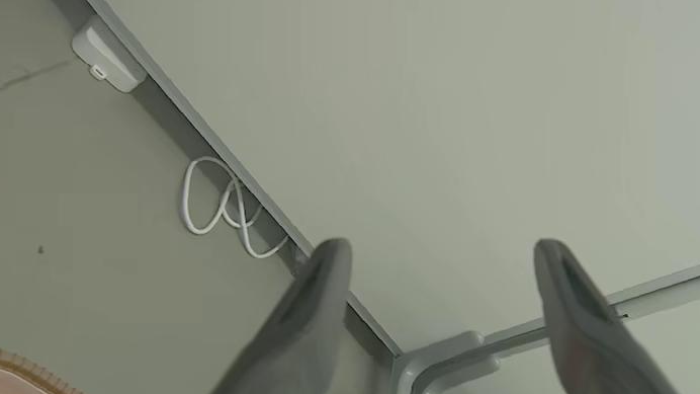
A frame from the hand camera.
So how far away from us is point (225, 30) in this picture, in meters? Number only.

0.714

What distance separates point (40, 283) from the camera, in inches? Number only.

23.4

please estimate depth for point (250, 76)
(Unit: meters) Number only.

0.741

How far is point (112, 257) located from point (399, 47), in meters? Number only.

0.445

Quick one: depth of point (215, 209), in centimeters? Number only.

85.5

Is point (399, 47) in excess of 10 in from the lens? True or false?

True.

